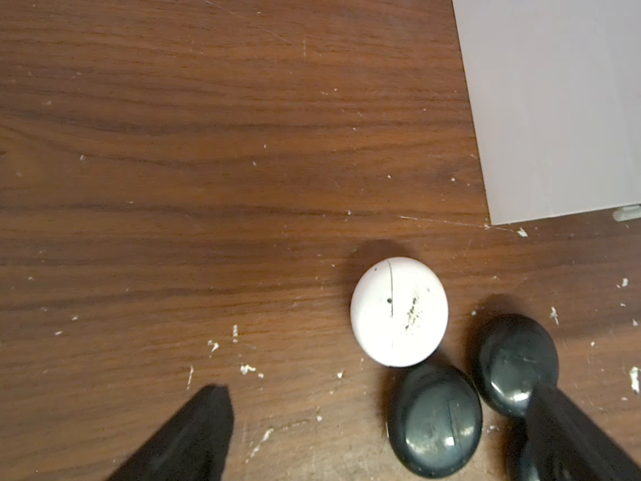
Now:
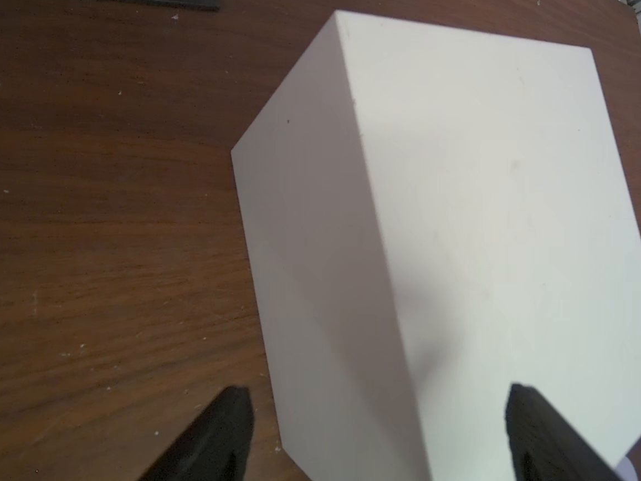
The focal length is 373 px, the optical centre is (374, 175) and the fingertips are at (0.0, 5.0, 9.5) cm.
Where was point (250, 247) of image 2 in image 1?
[463, 36]
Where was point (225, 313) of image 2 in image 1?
[441, 93]
